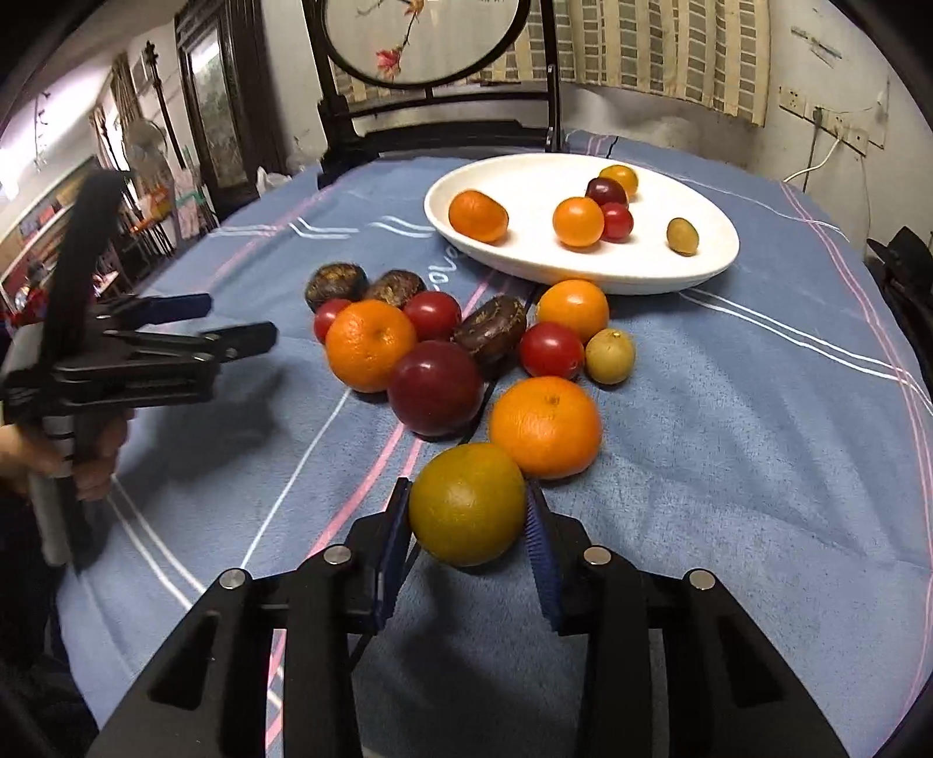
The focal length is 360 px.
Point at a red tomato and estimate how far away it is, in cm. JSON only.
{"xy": [549, 348], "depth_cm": 15.6}
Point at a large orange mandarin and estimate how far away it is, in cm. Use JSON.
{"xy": [546, 422], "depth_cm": 12.2}
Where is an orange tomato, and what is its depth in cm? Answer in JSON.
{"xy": [578, 217], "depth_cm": 21.7}
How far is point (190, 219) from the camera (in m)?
1.294
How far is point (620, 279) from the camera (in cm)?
17.1
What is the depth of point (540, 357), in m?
0.158
